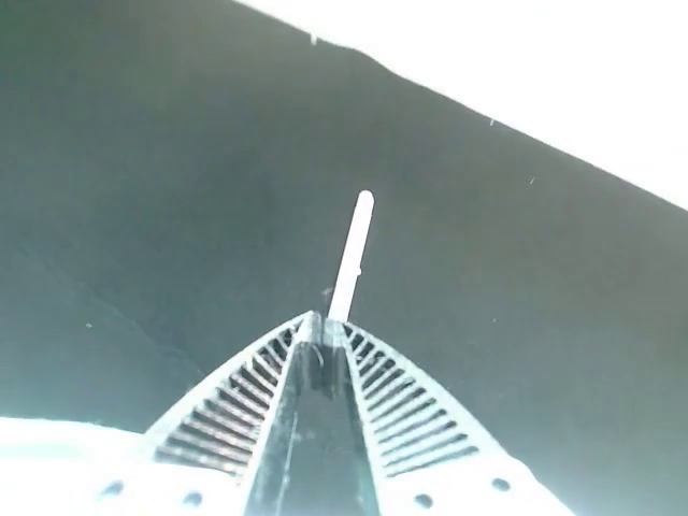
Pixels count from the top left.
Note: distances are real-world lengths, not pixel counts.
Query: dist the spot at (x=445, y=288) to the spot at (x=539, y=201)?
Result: 11 centimetres.
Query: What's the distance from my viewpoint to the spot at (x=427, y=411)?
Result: 10 centimetres.
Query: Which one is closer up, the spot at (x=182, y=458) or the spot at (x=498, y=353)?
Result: The spot at (x=182, y=458).
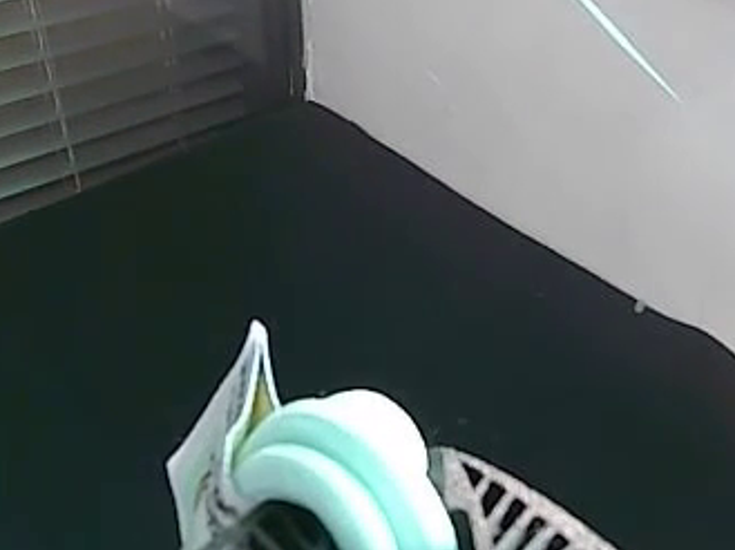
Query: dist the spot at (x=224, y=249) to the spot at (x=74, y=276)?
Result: 10 centimetres.
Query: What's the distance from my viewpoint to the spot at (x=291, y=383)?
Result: 60 centimetres.
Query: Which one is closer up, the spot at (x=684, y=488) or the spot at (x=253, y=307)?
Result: The spot at (x=684, y=488).
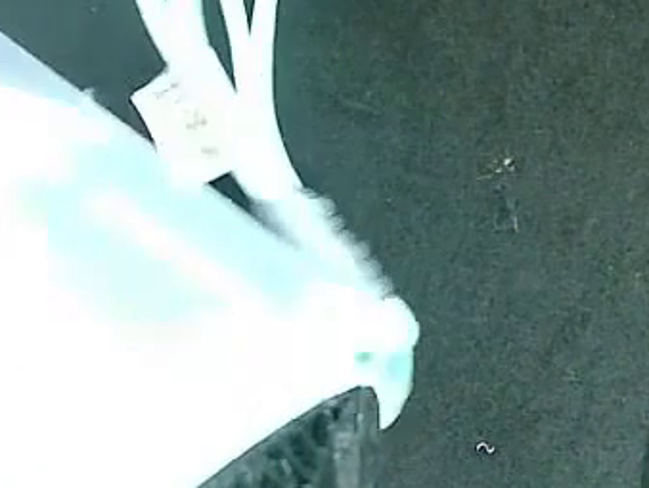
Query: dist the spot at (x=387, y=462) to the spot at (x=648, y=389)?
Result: 8 centimetres.
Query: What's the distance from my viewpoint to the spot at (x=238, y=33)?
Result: 24 centimetres.
